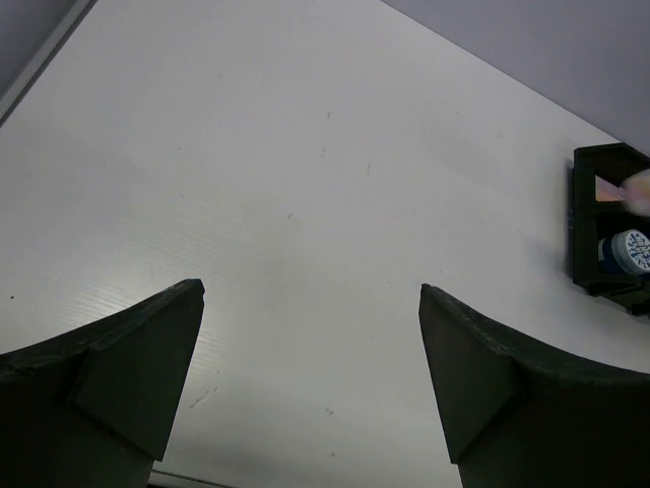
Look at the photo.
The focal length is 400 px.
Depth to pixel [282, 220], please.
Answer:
roughly 44.7 cm
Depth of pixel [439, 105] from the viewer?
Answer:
roughly 60.2 cm
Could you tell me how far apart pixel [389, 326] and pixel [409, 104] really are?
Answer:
roughly 32.8 cm
